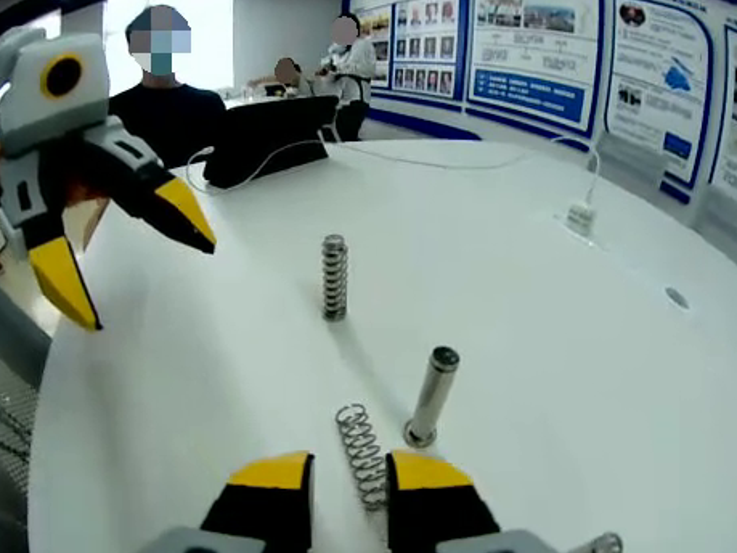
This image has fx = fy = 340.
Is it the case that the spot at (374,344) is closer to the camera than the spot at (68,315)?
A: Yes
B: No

B

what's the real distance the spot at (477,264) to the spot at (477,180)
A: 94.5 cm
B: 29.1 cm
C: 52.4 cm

B

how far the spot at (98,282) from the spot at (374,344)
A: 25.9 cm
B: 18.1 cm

A

